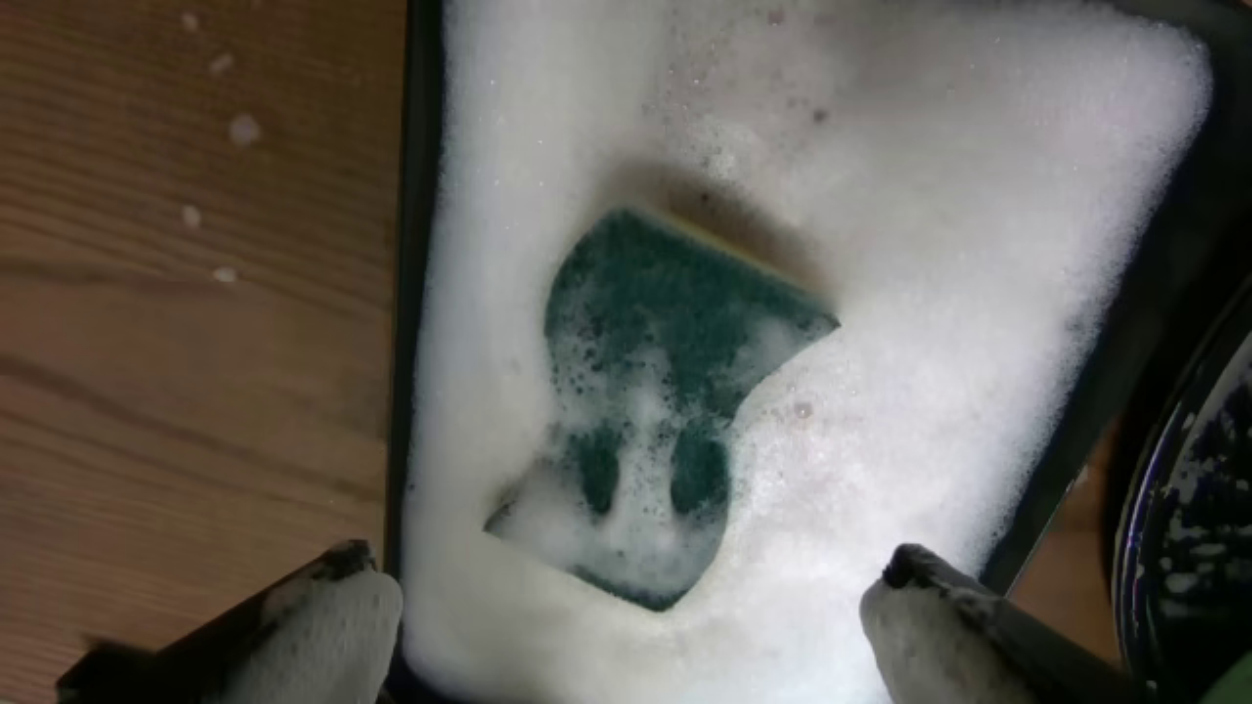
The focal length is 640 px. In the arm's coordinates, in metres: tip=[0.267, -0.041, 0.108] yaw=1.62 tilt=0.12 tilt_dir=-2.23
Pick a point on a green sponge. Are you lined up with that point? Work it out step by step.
Green sponge: at (666, 392)
Going straight down, the gripper lands at: (658, 350)
Offset right in the image ≈ 0.002 m
Offset up in the image ≈ -0.013 m
Image right, in the arm's axes = (cos(yaw), sin(yaw)) = (cos(1.62), sin(1.62)) = (-0.049, 0.999)
Image up, in the arm's axes = (-sin(yaw), cos(yaw)) = (-0.999, -0.049)
Move = offset right × image right + offset up × image up = 0.002 × (-0.049, 0.999) + (-0.013) × (-0.999, -0.049) = (0.013, 0.003) m
New position = tip + move = (0.267, -0.041) + (0.013, 0.003) = (0.280, -0.038) m
Length of the move = √(0.013² + 0.003²) = 0.013 m
Lined up (within 0.02 m)? 0.013 < 0.02, so yes
